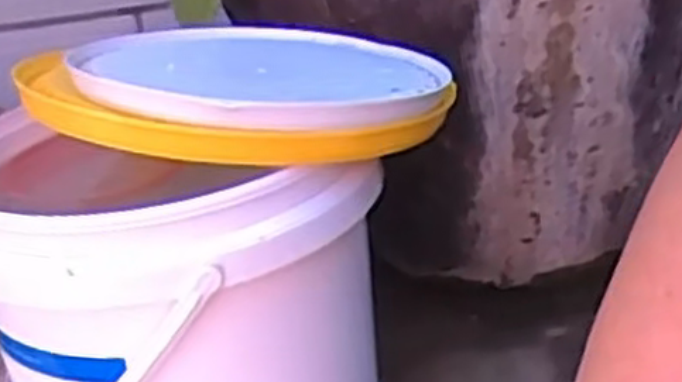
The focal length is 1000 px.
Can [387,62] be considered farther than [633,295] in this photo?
Yes

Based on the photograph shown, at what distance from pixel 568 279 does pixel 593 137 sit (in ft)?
0.681

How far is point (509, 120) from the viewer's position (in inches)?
34.39

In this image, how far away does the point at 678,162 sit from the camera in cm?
30.4

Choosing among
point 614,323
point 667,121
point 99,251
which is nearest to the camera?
point 614,323

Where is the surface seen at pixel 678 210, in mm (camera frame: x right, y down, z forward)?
(101, 6, 295)

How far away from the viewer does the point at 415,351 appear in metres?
1.001

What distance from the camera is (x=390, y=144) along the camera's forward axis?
0.631 m

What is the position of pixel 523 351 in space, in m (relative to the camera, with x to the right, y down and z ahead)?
(0.179, 0.159, 0.981)

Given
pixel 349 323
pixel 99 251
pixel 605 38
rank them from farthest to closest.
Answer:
pixel 605 38 → pixel 349 323 → pixel 99 251

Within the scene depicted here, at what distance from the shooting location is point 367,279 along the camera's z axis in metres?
0.695

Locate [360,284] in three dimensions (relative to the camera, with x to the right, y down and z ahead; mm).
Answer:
(14, 64, 688)

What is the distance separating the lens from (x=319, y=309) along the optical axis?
0.662 m

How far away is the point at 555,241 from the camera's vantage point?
0.997 m

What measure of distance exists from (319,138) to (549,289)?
527 millimetres

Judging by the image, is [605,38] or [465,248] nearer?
[605,38]

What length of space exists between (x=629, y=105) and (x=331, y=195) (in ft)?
1.202

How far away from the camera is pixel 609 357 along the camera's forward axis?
0.929 feet

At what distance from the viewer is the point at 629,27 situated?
0.815 meters

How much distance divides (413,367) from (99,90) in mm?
487

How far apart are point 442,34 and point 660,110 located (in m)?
0.237

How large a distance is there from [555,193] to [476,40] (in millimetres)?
214

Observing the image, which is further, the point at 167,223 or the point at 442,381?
the point at 442,381
